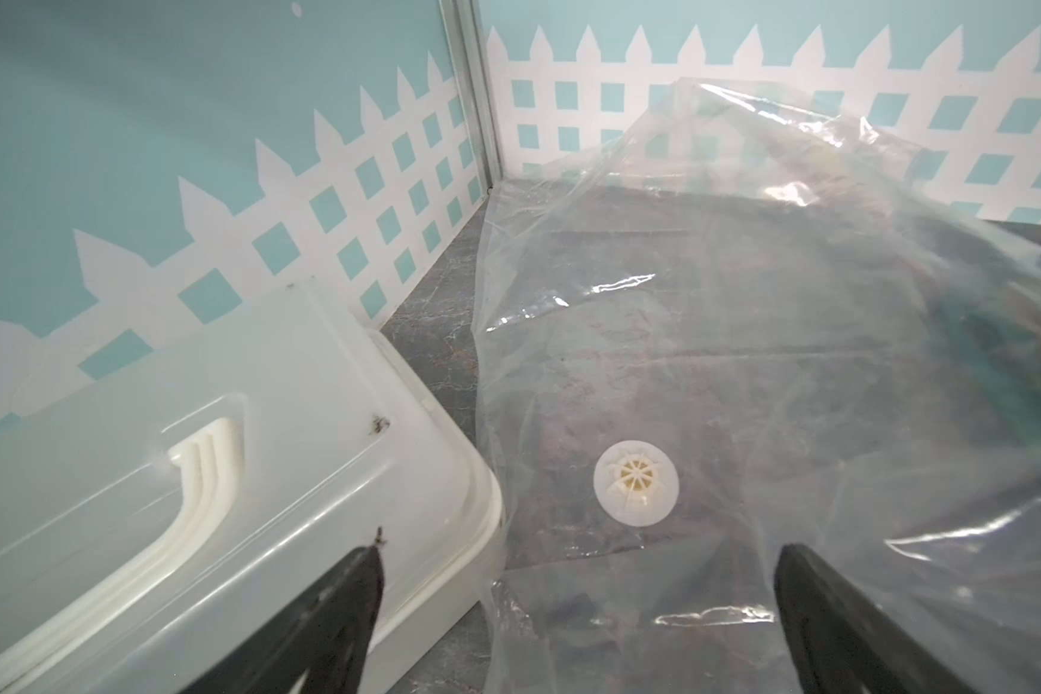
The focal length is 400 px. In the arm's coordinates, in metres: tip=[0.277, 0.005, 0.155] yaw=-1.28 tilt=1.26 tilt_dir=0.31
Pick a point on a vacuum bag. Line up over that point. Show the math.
Vacuum bag: at (770, 373)
Where the gripper would land: (591, 681)
Error right in the image: about 0.147 m
Error up in the image: about 0.179 m
Image right, in the arm's axes = (cos(yaw), sin(yaw)) = (cos(-1.28), sin(-1.28)) = (0.287, -0.958)
Image up, in the arm's axes = (-sin(yaw), cos(yaw)) = (0.958, 0.287)
Move = error right * image right + error up * image up = 0.147 * (0.287, -0.958) + 0.179 * (0.958, 0.287) = (0.214, -0.089) m
Goal = tip + move = (0.277, 0.005) + (0.214, -0.089) = (0.491, -0.084) m
Length of the move = sqrt(0.214^2 + (-0.089)^2) = 0.232 m
Lined up before moving (within 0.02 m)? 0.232 >= 0.02, so no
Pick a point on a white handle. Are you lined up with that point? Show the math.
White handle: at (210, 475)
Where the gripper would land: (591, 681)
Error right in the image: about -0.122 m
Error up in the image: about 0.034 m
Image right, in the arm's axes = (cos(yaw), sin(yaw)) = (cos(-1.28), sin(-1.28)) = (0.287, -0.958)
Image up, in the arm's axes = (-sin(yaw), cos(yaw)) = (0.958, 0.287)
Move = error right * image right + error up * image up = -0.122 * (0.287, -0.958) + 0.034 * (0.958, 0.287) = (-0.002, 0.127) m
Goal = tip + move = (0.277, 0.005) + (-0.002, 0.127) = (0.275, 0.132) m
Length of the move = sqrt((-0.002)^2 + 0.127^2) = 0.127 m
Lined up (within 0.02 m)? 0.127 >= 0.02, so no
